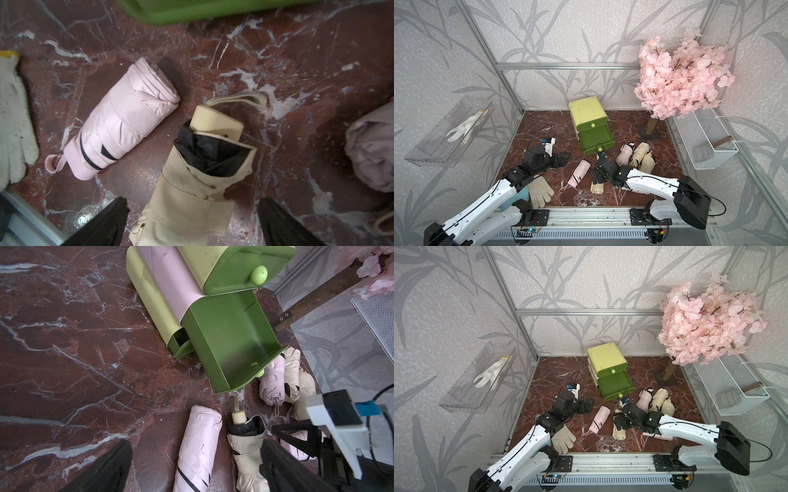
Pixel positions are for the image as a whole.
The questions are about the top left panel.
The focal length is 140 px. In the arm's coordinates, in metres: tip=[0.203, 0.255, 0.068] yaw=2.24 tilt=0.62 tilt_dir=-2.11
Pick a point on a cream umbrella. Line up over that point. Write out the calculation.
Cream umbrella: pixel (198, 170)
Spot straight below the gripper: (197, 195)
Error right in the image ≈ 0.001 m
Error up in the image ≈ 0.019 m
Image right, in the arm's axes = (cos(yaw), sin(yaw)) = (cos(2.24), sin(2.24)) = (-0.620, 0.784)
Image up, in the arm's axes = (-sin(yaw), cos(yaw)) = (-0.784, -0.620)
Move = error right * image right + error up * image up = 0.001 * (-0.620, 0.784) + 0.019 * (-0.784, -0.620) = (-0.016, -0.011) m
New position = tip + move = (0.203, 0.255) + (-0.016, -0.011) = (0.187, 0.244) m
Distance to move = sqrt((-0.016)^2 + (-0.011)^2) = 0.019 m
Lined up to begin with (within 0.02 m)? 0.019 < 0.02, so yes
